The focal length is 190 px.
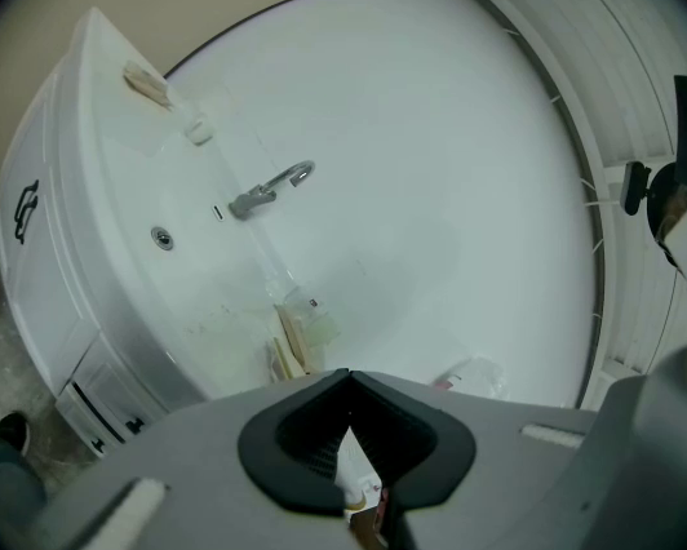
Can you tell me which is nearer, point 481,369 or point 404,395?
point 404,395

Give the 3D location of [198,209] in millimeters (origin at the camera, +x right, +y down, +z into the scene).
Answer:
(-366, -166, 415)

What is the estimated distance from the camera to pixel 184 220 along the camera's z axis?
1.279 feet

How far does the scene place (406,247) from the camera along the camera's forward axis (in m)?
0.634

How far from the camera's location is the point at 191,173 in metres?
0.419

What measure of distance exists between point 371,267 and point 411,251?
0.151 metres

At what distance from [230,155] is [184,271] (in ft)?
1.344

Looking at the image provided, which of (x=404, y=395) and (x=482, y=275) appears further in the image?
(x=482, y=275)

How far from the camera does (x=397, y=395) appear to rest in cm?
7.6

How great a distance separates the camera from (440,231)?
640 mm

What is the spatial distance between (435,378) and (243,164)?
1101 mm

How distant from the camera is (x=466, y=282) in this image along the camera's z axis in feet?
2.240

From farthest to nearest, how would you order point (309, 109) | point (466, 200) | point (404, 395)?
point (466, 200)
point (309, 109)
point (404, 395)

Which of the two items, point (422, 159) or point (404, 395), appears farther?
point (422, 159)

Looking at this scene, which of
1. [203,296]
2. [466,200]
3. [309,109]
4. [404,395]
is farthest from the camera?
[466,200]

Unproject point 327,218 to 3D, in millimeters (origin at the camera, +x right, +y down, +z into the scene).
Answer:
(-51, -176, 594)

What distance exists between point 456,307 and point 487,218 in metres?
0.379

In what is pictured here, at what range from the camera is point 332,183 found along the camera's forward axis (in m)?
0.579

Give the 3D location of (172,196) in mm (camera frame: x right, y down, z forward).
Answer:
(-409, -188, 362)

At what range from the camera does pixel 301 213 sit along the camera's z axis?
0.583 metres

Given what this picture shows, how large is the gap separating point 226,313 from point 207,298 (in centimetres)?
6.2

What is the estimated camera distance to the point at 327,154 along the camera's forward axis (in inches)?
22.11

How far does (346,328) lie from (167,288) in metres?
0.525
